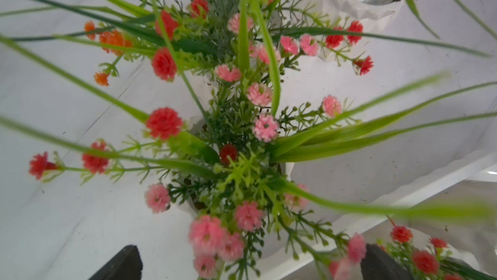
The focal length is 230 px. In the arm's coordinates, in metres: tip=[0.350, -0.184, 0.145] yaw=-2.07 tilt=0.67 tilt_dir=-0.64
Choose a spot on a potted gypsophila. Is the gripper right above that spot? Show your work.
Potted gypsophila: pixel (211, 36)
Spot straight below the gripper: (245, 255)
Error right in the image ≈ -0.016 m
Error up in the image ≈ 0.084 m
Image right, in the arm's axes = (cos(yaw), sin(yaw)) = (cos(-2.07), sin(-2.07)) = (-0.479, -0.878)
Image up, in the arm's axes = (-sin(yaw), cos(yaw)) = (0.878, -0.479)
Move = error right * image right + error up * image up = -0.016 * (-0.479, -0.878) + 0.084 * (0.878, -0.479) = (0.081, -0.026) m
Goal = tip + move = (0.350, -0.184) + (0.081, -0.026) = (0.431, -0.210) m
Length of the move = sqrt(0.081^2 + (-0.026)^2) = 0.085 m
Lined up (within 0.02 m)? 0.085 >= 0.02, so no
